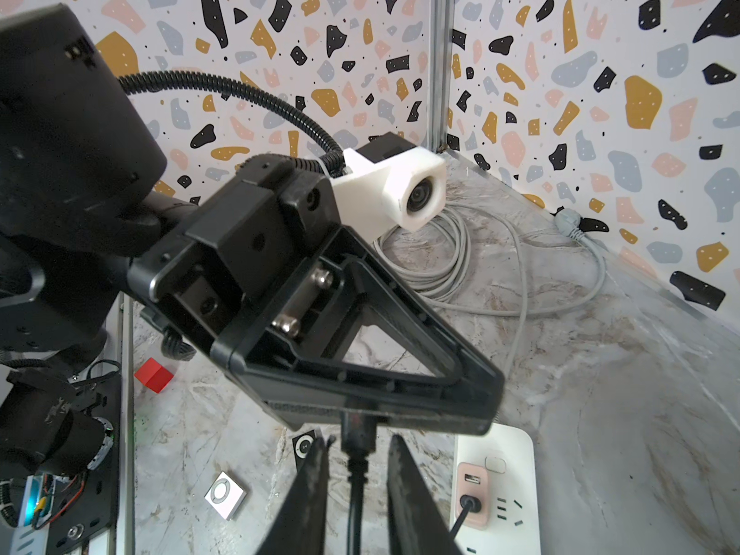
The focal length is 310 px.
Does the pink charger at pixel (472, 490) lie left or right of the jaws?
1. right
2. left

1

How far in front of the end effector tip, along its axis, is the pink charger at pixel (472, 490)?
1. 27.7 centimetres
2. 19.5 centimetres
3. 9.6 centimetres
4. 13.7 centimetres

3

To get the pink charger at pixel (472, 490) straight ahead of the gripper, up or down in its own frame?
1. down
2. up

1

